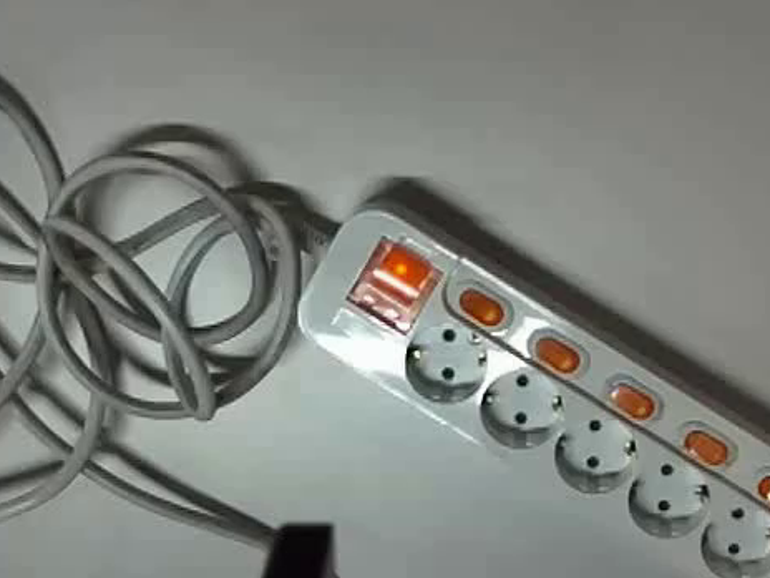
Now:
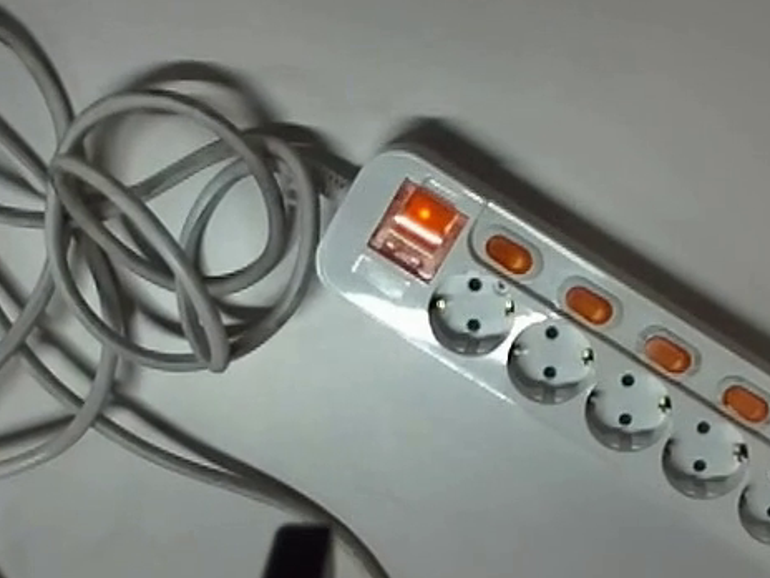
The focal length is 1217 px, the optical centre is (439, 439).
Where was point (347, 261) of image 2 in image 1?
[328, 314]
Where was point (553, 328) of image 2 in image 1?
[524, 376]
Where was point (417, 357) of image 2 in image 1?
[394, 404]
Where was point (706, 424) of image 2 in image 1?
[669, 466]
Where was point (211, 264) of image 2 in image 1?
[196, 316]
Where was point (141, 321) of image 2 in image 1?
[129, 371]
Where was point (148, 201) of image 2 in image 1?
[135, 257]
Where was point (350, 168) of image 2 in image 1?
[330, 225]
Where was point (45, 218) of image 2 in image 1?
[36, 273]
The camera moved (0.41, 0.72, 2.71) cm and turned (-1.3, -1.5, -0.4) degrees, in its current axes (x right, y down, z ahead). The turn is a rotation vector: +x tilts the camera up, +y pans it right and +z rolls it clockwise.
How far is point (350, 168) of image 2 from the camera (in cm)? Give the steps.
In image 1: (330, 225)
Lens distortion: small
With the camera's turn undone = (330, 225) rotated by (1.3, 1.5, 0.4) degrees = (363, 196)
Shift in y = 196 − 168 = 28 px
Pixels from centre = 196 − 439 = -243 px
Depth = (focal length × move down − pixels from centre × move ahead) / shift = (1217 × 0.72 − (-243) × 2.71) / 28 = (876.24 − (-658.53)) / 28 = 1534.77 / 28 = 54.8 cm
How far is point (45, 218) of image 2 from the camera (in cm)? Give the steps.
In image 1: (36, 273)
Lens distortion: small
With the camera's turn undone = (36, 273) rotated by (1.3, 1.5, 0.4) degrees = (71, 244)
Shift in x = 71 − 45 = 26 px
Pixels from centre = 71 − 439 = -368 px
Depth = (focal length × move right − pixels from centre × move ahead) / shift = (1217 × 0.41 − (-368) × 2.71) / 26 = (498.97 − (-997.28)) / 26 = 1496.25 / 26 = 57.5 cm
